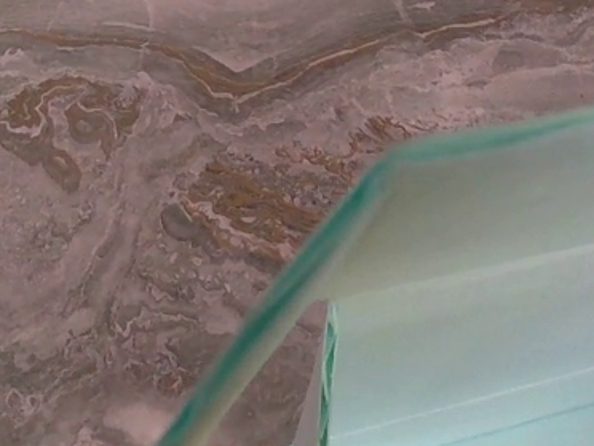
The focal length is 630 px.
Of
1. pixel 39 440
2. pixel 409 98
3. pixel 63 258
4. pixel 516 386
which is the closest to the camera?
pixel 516 386

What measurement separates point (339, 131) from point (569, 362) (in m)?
0.128

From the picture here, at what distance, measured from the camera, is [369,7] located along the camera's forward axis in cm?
27.7

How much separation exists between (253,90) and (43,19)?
0.295 feet

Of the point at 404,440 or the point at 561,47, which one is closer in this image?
the point at 404,440

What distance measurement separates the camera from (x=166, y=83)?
0.824 ft

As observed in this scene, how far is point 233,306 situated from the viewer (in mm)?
214

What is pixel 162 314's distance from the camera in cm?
21.1

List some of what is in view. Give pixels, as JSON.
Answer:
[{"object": "box", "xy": [551, 259]}]

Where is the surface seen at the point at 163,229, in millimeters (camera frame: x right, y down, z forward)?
(-47, 3, 224)

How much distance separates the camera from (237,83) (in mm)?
254

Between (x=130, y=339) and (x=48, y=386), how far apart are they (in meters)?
0.029

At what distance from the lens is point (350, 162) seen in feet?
0.796

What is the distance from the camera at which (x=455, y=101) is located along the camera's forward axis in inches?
10.22

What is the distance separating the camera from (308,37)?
10.52 inches

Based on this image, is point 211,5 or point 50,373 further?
point 211,5

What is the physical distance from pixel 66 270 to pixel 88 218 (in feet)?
0.068

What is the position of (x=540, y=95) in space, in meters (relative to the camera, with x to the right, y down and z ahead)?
(0.101, -0.053, 0.264)
